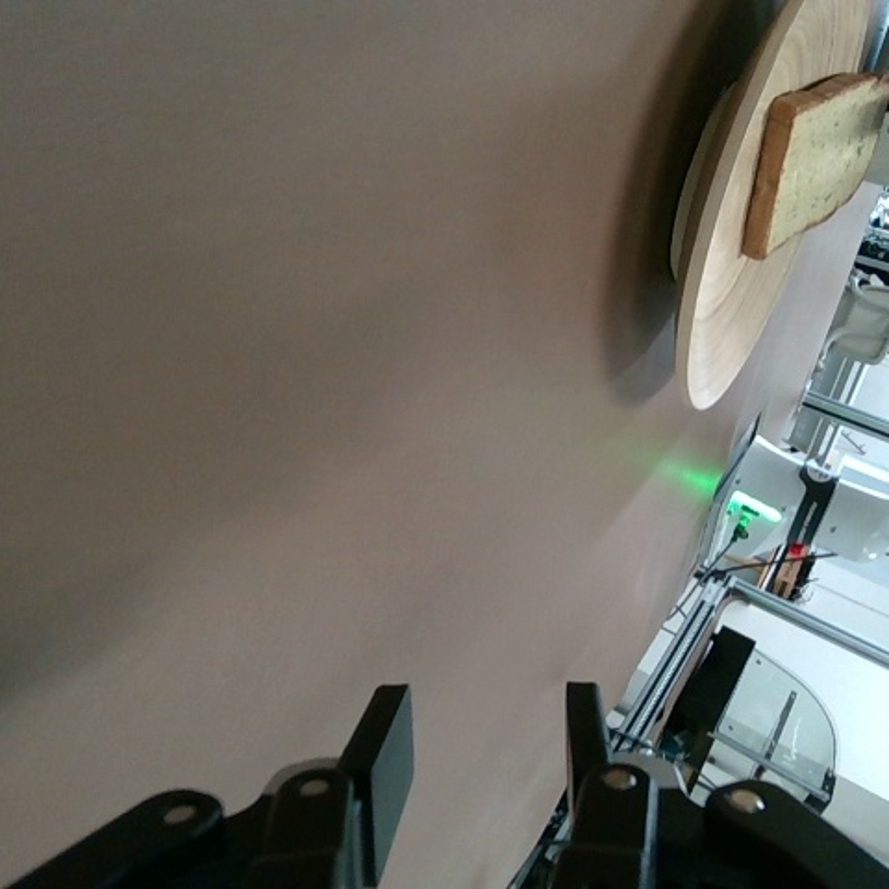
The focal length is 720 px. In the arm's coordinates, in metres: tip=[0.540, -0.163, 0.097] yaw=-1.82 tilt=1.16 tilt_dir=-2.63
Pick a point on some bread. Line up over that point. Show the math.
Bread: at (823, 128)
Spot straight below the gripper: (212, 549)
Error right in the image: about 0.428 m
Error up in the image: about -0.025 m, ignoring height (the point only appears above the landing spot because of the viewpoint)
Image right, in the arm's axes = (cos(yaw), sin(yaw)) = (cos(-1.82), sin(-1.82)) = (-0.247, -0.969)
Image up, in the arm's axes = (-sin(yaw), cos(yaw)) = (0.969, -0.247)
Move = error right * image right + error up * image up = 0.428 * (-0.247, -0.969) + (-0.025) * (0.969, -0.247) = (-0.130, -0.409) m
New position = tip + move = (0.540, -0.163) + (-0.130, -0.409) = (0.410, -0.572) m
Length of the move = sqrt((-0.130)^2 + (-0.409)^2) = 0.429 m
Lined up to begin with (within 0.02 m)? 0.429 >= 0.02, so no
